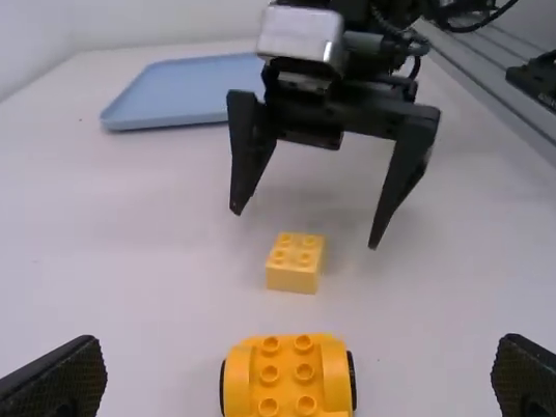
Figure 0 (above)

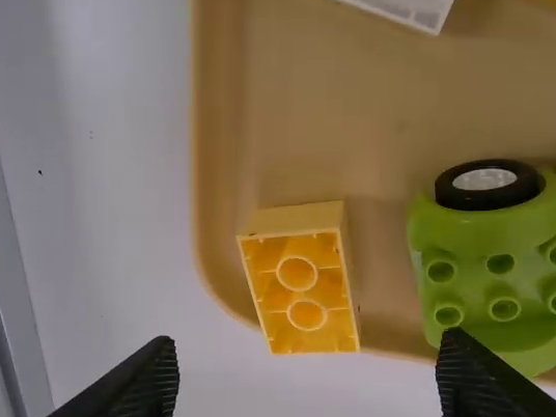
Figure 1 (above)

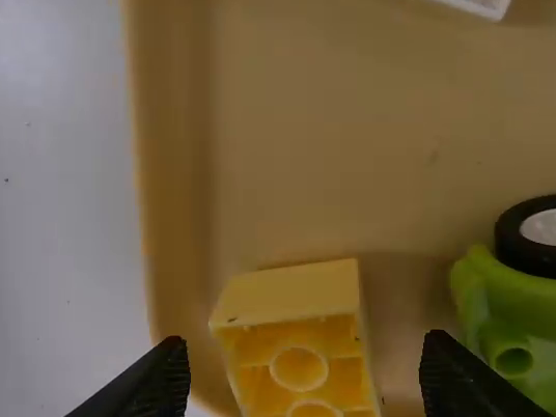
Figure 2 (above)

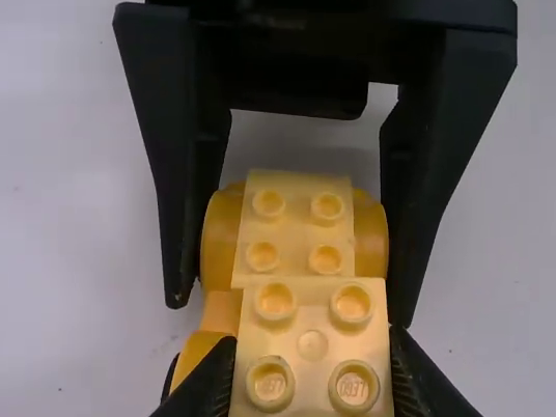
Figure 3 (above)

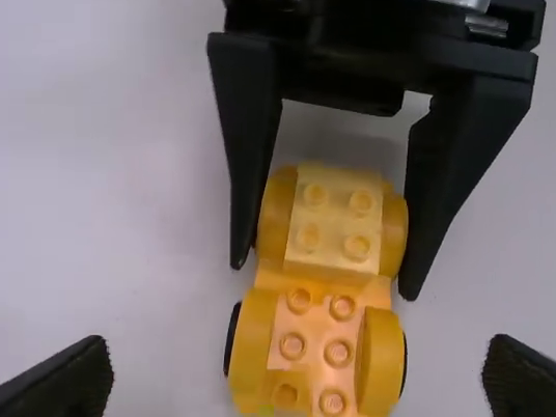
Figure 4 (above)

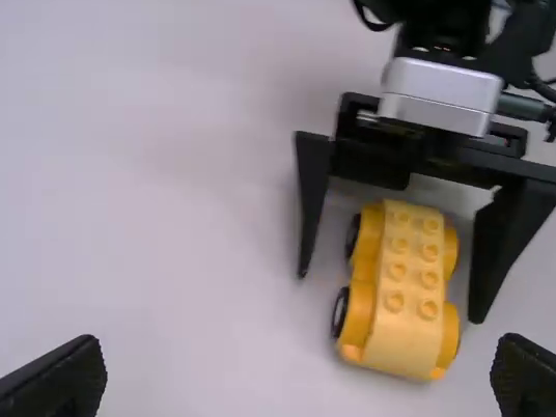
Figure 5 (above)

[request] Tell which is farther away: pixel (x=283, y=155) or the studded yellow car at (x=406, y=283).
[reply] pixel (x=283, y=155)
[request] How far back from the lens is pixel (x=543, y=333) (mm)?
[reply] 225 mm
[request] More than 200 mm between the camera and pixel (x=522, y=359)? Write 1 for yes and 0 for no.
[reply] 0
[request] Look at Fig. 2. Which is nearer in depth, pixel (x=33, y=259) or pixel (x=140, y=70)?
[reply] pixel (x=140, y=70)
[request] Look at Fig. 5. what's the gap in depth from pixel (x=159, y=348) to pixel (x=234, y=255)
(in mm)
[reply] 32 mm
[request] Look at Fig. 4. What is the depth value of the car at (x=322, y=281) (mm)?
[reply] 145 mm
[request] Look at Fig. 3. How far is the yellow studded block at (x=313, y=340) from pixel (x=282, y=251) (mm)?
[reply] 26 mm
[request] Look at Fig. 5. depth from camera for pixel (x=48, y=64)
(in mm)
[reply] 317 mm
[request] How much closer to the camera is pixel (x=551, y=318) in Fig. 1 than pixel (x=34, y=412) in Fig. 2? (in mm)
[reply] 26 mm
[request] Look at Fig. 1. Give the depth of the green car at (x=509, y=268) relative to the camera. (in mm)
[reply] 111 mm
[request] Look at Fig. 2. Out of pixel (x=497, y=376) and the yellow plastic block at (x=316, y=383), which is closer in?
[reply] pixel (x=497, y=376)
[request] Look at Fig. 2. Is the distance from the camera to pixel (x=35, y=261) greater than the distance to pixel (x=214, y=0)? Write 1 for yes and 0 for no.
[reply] 1
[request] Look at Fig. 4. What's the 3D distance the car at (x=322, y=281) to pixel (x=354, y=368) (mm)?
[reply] 31 mm
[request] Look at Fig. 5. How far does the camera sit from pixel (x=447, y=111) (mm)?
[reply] 148 mm
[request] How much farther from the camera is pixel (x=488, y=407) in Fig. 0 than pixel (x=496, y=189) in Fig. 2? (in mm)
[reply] 95 mm
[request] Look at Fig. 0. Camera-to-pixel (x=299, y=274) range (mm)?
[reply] 247 mm
